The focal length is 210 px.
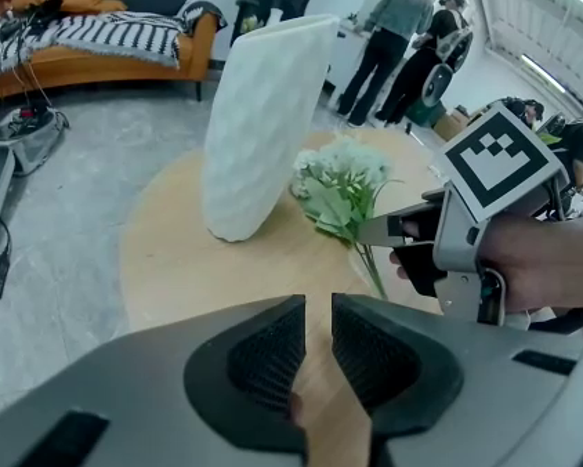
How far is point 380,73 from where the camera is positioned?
1337 mm

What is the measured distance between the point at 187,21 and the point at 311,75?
1.252 metres

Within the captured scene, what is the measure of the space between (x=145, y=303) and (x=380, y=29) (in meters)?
2.068

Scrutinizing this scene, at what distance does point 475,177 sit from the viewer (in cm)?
10.1

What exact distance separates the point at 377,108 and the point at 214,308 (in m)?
2.507

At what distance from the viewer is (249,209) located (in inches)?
6.77

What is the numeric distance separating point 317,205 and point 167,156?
33.77 inches

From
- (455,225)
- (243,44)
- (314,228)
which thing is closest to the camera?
(243,44)

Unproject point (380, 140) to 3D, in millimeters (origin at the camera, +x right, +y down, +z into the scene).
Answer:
(260, -269, 532)

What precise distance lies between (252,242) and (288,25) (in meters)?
0.196

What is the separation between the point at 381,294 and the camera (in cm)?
23.1

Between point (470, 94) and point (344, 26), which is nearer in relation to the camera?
point (344, 26)

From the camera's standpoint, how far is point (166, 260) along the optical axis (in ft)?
0.611

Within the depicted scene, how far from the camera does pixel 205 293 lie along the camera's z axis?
0.185m

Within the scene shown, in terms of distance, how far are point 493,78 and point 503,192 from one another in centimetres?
589.5

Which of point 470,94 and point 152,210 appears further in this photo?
point 470,94

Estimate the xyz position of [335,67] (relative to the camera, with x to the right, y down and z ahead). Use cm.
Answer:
(40.2, -165.8, 164.1)

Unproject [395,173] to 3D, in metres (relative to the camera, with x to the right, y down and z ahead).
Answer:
(0.249, -0.139, 0.445)

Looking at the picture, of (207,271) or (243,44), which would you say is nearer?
(243,44)

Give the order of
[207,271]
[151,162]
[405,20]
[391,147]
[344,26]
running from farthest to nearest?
[344,26], [405,20], [151,162], [391,147], [207,271]

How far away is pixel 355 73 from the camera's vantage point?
1.456 meters

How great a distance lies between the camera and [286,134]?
11.8 cm

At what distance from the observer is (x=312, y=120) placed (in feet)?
4.877
